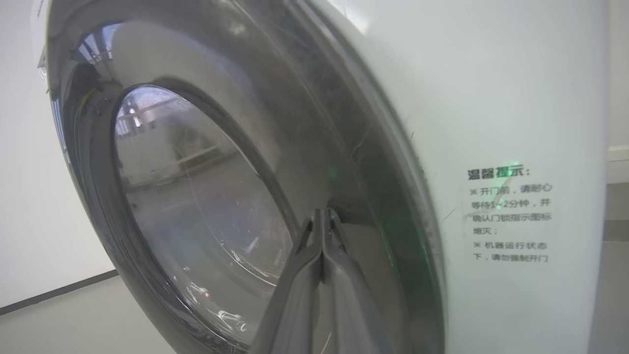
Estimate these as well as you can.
<question>In terms of distance from the camera, by what margin does the spot at (470, 209) exceed the spot at (527, 67)?</question>
<answer>Looks like 2.1 centimeters.</answer>
<question>camera to the spot at (577, 221) distance pls</question>
<answer>Estimated at 7.8 centimeters.</answer>
<question>Work out how far the spot at (544, 14) is from the camera's viewpoint.</question>
<answer>It's 6.6 centimeters away.</answer>
<question>quick q: the spot at (558, 173) under 20 centimeters from the cam? Write 1 for yes and 0 for no.</question>
<answer>1</answer>
<question>Looking at this photo, what's the depth of the spot at (546, 151)?</question>
<answer>Maybe 7.6 centimeters.</answer>
